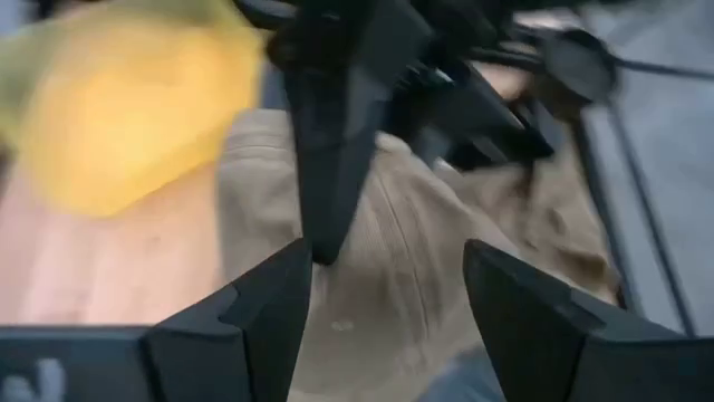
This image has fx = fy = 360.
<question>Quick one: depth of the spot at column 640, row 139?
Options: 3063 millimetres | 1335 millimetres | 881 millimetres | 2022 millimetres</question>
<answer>2022 millimetres</answer>
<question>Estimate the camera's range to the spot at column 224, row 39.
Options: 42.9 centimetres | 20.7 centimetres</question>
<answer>42.9 centimetres</answer>
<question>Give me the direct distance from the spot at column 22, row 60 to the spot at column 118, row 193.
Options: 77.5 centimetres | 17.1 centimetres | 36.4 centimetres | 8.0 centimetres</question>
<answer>17.1 centimetres</answer>
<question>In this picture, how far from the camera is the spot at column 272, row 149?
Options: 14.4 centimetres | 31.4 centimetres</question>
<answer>14.4 centimetres</answer>
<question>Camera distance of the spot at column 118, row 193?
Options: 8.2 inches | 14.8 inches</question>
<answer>14.8 inches</answer>
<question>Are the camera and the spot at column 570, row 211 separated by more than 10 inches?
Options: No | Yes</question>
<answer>Yes</answer>
